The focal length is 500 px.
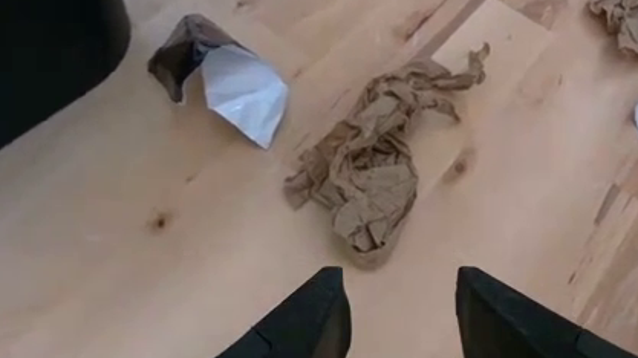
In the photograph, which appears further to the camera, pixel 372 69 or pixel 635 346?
pixel 372 69

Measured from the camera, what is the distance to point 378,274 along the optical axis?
0.22 m

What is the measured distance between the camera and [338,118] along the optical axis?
0.26 m

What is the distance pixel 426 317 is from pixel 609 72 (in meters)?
0.18

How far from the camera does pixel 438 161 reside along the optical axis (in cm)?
24.7

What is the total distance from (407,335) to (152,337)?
0.353 ft

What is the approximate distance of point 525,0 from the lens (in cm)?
29.8

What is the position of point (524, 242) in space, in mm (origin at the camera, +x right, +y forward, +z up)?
(98, 228, -30)

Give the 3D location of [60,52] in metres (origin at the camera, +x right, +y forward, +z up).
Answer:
(-0.115, 0.233, 0.056)

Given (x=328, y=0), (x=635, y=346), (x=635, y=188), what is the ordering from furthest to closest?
(x=328, y=0) > (x=635, y=188) > (x=635, y=346)

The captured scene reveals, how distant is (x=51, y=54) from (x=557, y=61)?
0.850 feet

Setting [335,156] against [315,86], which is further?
[315,86]

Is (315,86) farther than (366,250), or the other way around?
(315,86)

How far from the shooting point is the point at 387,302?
0.22m

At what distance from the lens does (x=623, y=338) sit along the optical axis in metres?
0.21

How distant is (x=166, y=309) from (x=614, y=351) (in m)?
0.19

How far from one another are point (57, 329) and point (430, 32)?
9.36 inches

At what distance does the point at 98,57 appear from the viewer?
25.3 centimetres

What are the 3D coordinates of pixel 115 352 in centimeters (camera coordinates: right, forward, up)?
(-8.3, 20.6, -7.1)

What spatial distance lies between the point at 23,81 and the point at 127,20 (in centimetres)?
6.4

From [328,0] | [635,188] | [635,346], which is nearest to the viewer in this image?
[635,346]

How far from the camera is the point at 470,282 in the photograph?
3.67 inches

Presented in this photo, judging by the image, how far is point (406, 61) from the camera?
10.81 inches
